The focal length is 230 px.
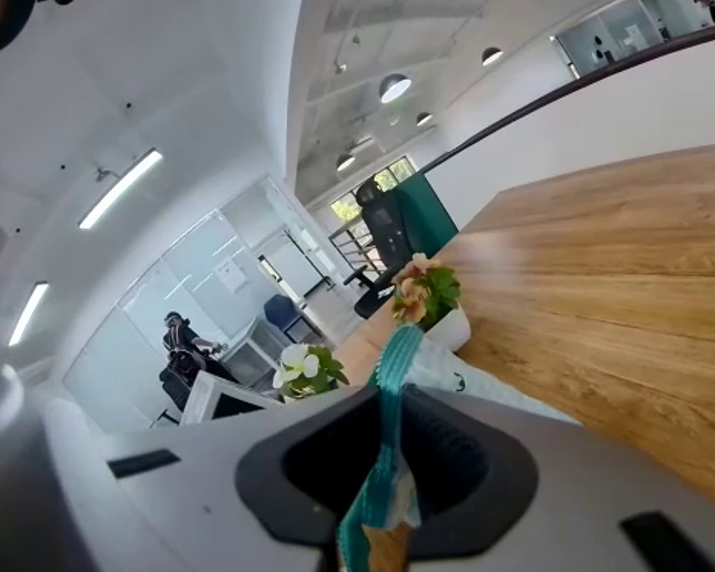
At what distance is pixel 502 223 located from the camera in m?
0.532

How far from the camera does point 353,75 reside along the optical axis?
3.143 metres

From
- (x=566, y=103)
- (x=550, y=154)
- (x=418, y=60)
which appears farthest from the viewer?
(x=418, y=60)

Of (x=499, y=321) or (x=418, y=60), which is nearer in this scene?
(x=499, y=321)

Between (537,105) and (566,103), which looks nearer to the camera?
(566,103)

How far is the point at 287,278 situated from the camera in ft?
13.419

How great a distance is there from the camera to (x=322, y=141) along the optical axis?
475.4 centimetres

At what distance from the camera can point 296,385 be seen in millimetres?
301

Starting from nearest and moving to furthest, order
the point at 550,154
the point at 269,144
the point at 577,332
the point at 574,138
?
1. the point at 577,332
2. the point at 574,138
3. the point at 550,154
4. the point at 269,144

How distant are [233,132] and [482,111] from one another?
555.9 cm

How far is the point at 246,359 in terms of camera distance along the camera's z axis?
3.081m

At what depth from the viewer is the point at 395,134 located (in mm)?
5198

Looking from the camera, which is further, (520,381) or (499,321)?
(499,321)

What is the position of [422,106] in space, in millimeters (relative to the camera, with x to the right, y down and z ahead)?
(1648, -4909, 5119)

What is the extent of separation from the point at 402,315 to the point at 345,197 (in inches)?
207.20

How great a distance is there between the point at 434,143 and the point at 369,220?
5812mm

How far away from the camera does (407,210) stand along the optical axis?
1396mm

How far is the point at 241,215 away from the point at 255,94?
6.311ft

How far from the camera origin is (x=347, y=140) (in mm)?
4964

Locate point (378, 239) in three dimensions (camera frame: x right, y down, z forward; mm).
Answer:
(155, -352, 1740)

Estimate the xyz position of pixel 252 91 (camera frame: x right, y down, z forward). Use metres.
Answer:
(-1.292, -2.199, 2.099)

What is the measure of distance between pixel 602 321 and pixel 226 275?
3787 mm

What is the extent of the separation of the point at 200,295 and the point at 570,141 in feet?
13.192
